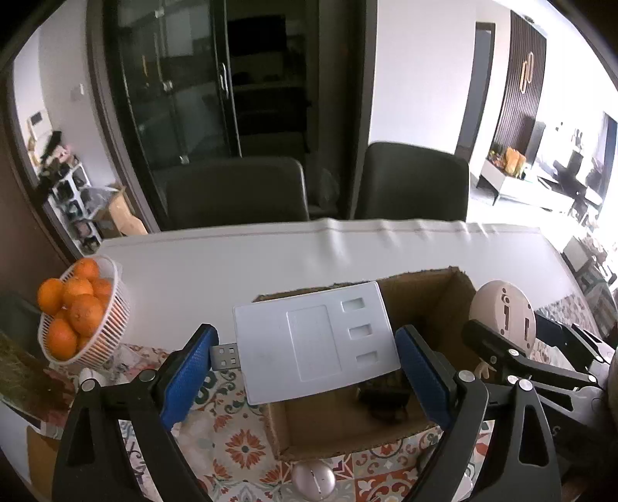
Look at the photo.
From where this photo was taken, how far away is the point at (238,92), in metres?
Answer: It's about 1.246 m away.
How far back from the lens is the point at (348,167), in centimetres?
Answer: It's roughly 141.9 cm from the lens.
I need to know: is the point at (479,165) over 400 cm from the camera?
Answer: nope
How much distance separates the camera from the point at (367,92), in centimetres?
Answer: It's about 93.3 cm away.
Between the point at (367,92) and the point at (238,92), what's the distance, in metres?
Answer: 0.873 m
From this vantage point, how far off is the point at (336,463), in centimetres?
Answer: 22.0 cm or so.
